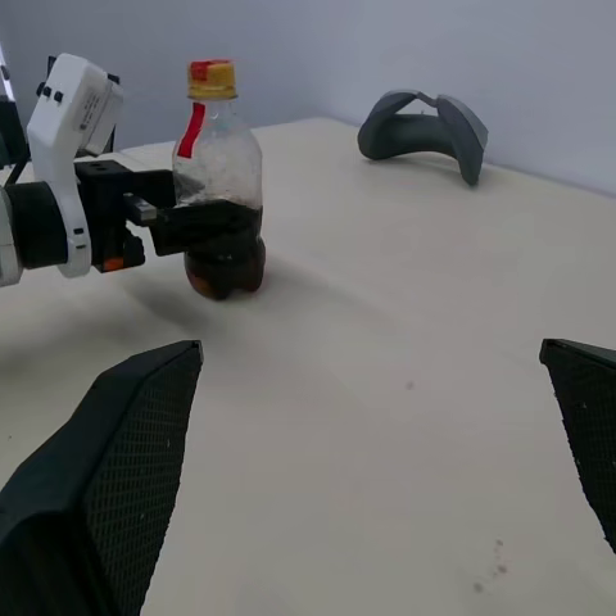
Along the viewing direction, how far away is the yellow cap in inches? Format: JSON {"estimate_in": 12.1}
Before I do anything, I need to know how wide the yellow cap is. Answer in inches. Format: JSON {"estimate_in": 1.1}
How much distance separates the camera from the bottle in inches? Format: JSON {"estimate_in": 12.7}
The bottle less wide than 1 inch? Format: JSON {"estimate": false}
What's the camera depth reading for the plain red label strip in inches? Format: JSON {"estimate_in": 12.5}
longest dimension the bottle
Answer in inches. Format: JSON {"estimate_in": 6.4}
